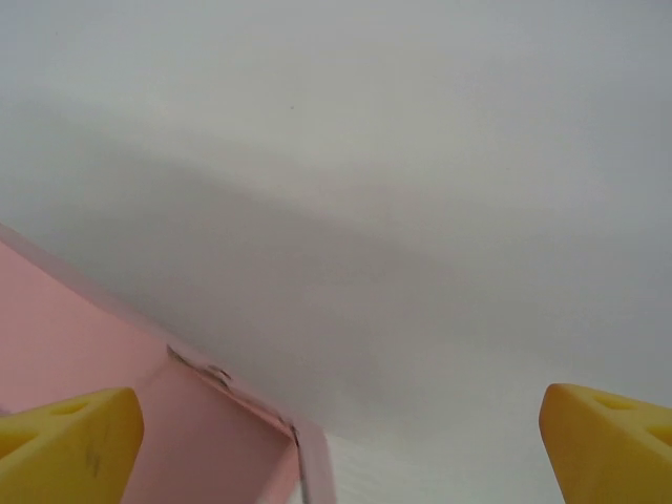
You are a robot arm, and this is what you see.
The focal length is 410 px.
<question>Estimate how far from the lens point (35, 160) is. Round it. Write numbers in words.</question>
<answer>Thirty-three centimetres.</answer>
<question>nearer the camera? point (318, 371) or point (352, 208)</question>
<answer>Point (318, 371).</answer>
<question>I'd like the distance from the camera to point (341, 353). Round it. Write numbers in words.</question>
<answer>Twenty-six centimetres.</answer>
<question>How far is point (215, 148) from me, looking through this camera? Round it. Write numbers in words.</question>
<answer>Thirty-two centimetres.</answer>
